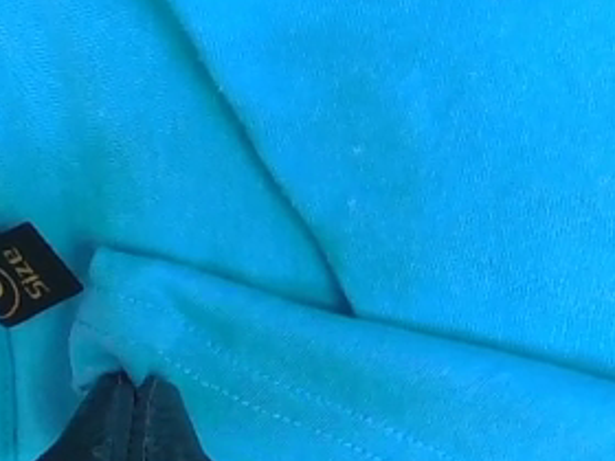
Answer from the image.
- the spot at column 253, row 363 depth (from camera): 14.9 cm.
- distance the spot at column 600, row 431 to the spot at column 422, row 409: 3.3 cm.
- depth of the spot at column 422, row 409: 15.4 cm.
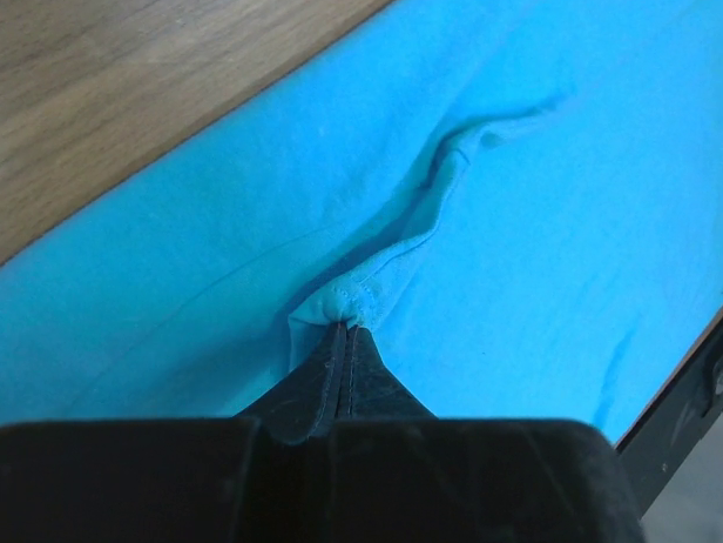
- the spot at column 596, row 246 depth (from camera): 24.9 cm.
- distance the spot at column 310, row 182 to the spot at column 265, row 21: 4.6 cm.
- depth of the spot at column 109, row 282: 12.3 cm.
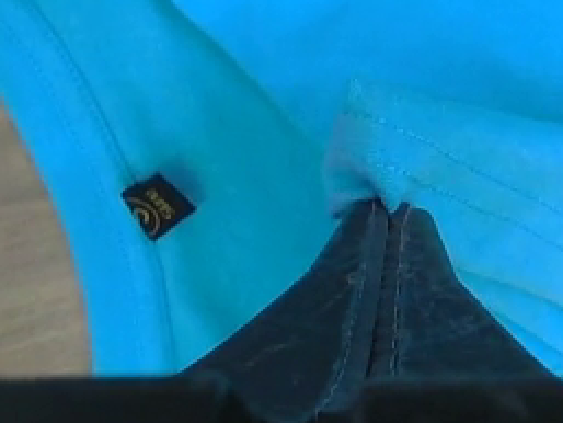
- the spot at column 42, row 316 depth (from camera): 26.5 cm.
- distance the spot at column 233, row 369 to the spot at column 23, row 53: 17.5 cm.
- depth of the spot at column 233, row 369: 8.1 cm.
